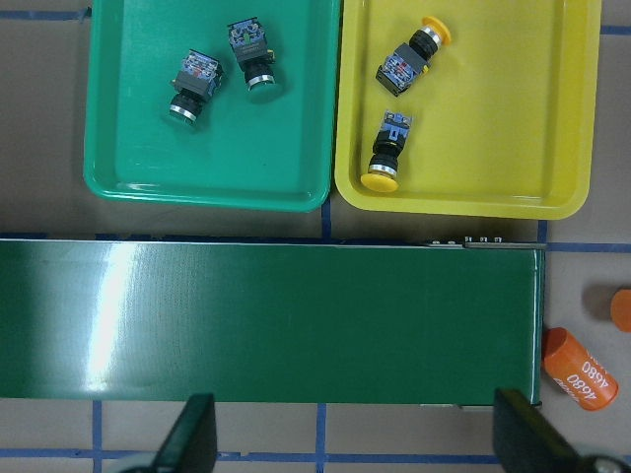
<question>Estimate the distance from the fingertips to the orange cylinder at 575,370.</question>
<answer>About 419 mm.</answer>
